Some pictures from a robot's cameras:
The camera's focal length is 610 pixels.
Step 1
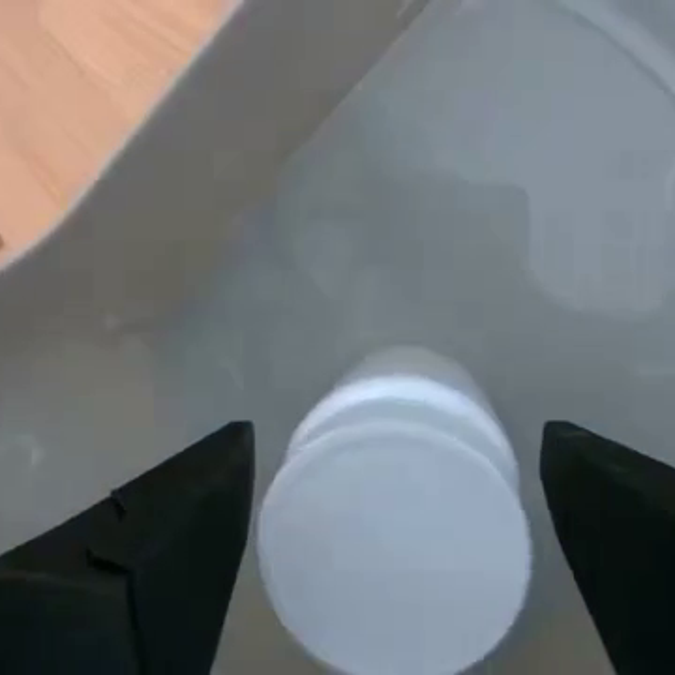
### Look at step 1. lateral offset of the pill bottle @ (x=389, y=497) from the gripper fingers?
left: 4 mm

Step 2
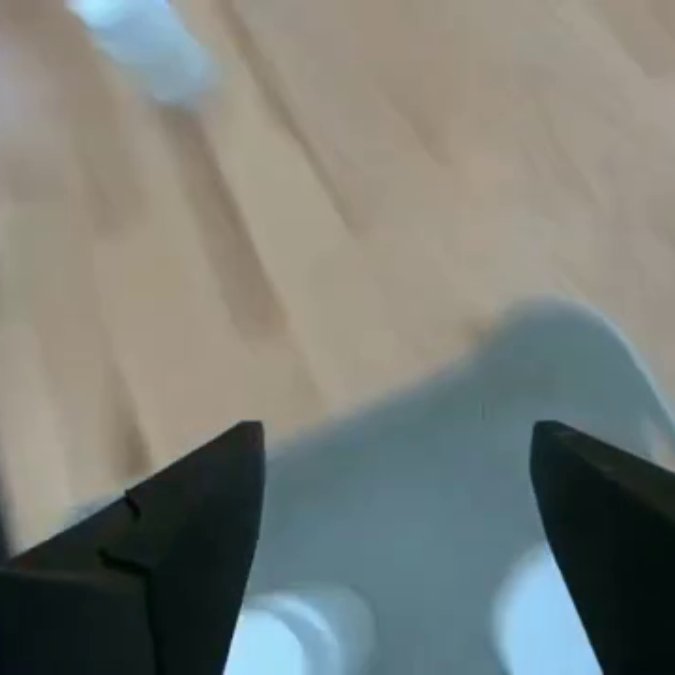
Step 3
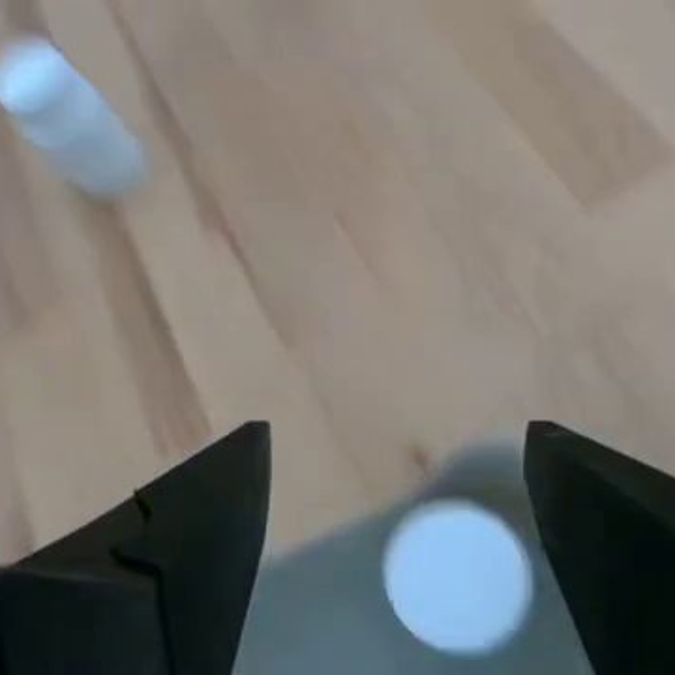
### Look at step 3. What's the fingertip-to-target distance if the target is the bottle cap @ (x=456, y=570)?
63 mm

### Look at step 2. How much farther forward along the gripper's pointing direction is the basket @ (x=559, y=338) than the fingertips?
122 mm

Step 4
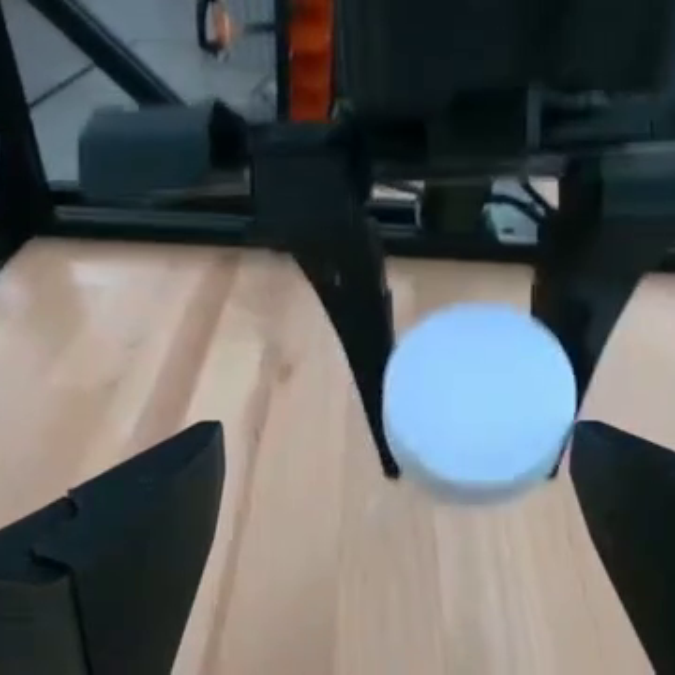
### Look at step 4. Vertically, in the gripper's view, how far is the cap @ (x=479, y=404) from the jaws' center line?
up: 5 mm

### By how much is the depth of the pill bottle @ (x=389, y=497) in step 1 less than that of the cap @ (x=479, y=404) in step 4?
39 mm

